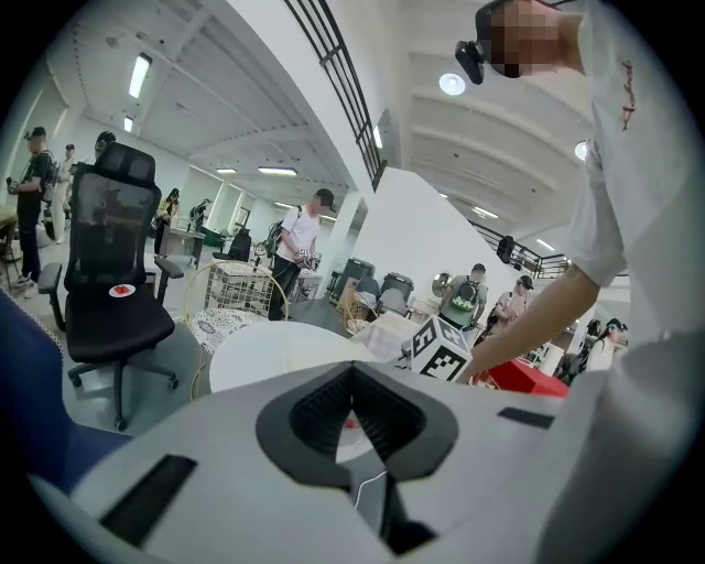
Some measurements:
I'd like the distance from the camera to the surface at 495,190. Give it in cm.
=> 500.5cm
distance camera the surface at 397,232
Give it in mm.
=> 3818mm
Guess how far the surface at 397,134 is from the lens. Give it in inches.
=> 152.2in
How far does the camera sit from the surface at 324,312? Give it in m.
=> 2.903m
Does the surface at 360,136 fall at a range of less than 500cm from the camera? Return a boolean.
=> true
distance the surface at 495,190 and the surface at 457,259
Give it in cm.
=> 490.9cm
